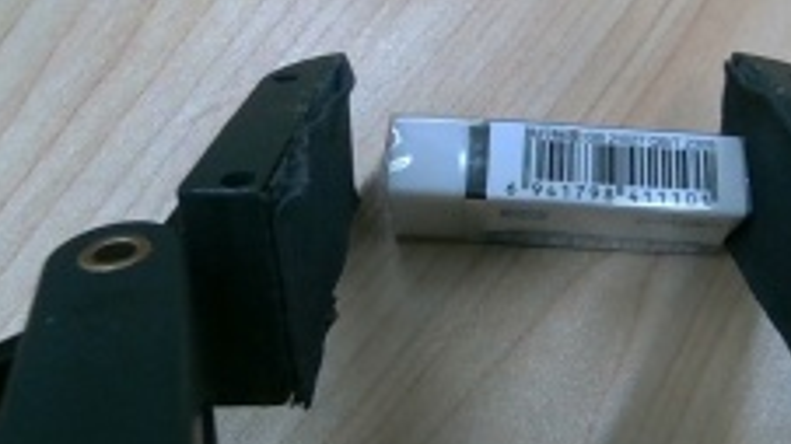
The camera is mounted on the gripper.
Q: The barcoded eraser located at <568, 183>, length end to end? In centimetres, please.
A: 4.3 cm.
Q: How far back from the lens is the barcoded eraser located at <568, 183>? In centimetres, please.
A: 8.6 cm.
